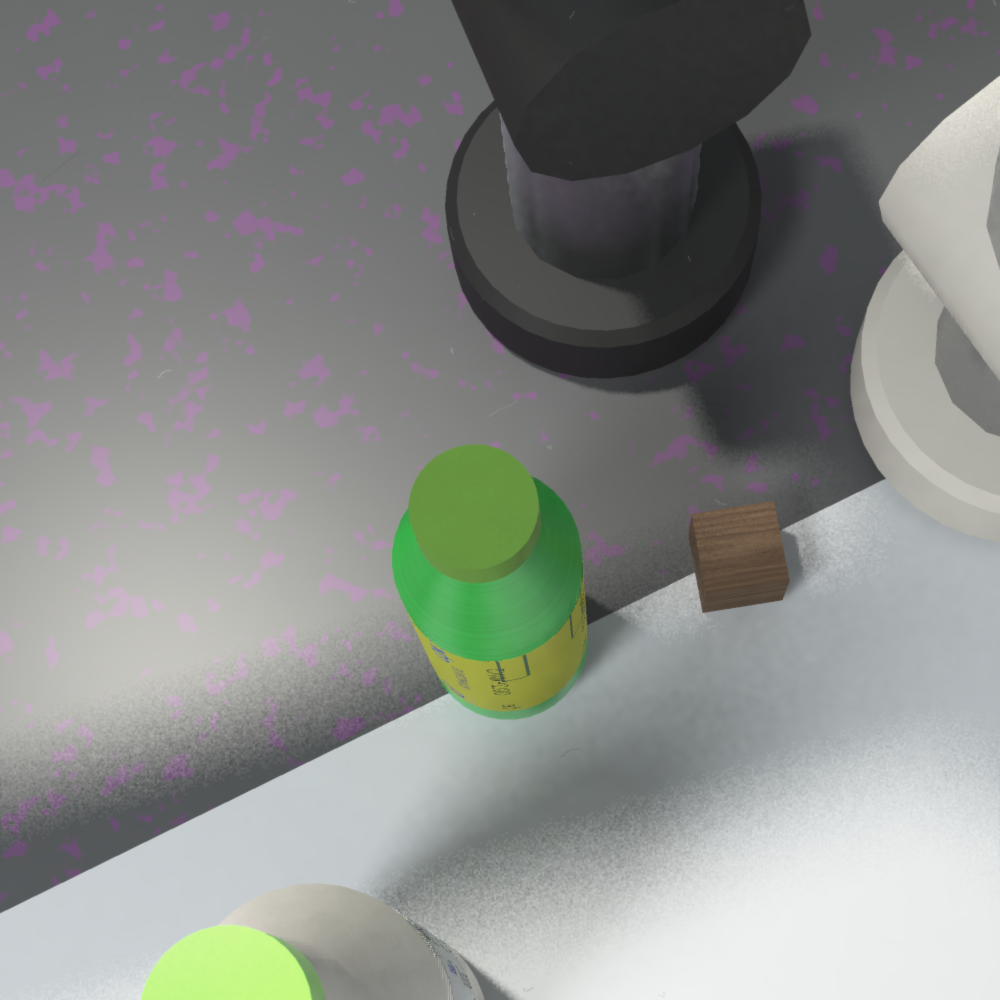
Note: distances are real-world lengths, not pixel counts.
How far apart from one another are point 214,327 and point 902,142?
23.2 cm

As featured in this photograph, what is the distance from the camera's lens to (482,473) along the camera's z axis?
430mm

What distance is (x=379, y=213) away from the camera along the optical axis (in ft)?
2.011

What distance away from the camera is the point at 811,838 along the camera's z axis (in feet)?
1.795

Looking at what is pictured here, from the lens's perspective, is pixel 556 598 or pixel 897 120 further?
pixel 897 120

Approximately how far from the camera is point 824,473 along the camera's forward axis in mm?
579

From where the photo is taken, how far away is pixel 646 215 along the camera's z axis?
528 millimetres

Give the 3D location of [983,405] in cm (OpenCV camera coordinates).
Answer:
(13.8, -2.7, 53.0)

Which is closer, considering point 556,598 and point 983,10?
point 556,598

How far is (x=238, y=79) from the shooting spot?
0.630 m

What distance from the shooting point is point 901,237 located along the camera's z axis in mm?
491

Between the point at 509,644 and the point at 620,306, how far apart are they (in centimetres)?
14.0

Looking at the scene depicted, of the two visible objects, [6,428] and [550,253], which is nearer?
[550,253]

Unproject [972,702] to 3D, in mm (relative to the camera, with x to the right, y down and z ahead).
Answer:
(141, 60, 556)

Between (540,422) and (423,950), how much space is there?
22.1 cm

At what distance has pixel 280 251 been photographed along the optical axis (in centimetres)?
61.1

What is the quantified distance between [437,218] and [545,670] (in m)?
0.176

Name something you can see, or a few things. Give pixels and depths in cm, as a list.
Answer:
- bottle [493,582]: 44.1 cm
